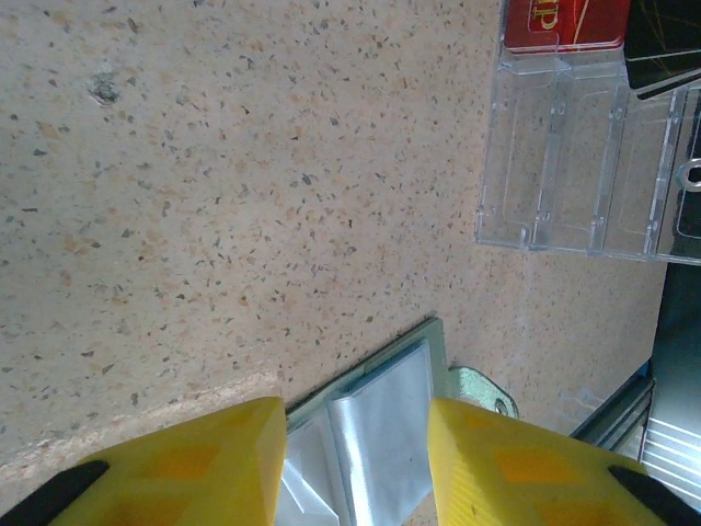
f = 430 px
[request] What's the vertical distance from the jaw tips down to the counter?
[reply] Around 7.7 cm.
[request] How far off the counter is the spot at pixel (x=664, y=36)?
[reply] Around 7.0 cm.
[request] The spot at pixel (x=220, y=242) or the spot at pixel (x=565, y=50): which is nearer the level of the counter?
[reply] The spot at pixel (x=220, y=242).
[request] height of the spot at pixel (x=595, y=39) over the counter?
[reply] Around 4.4 cm.
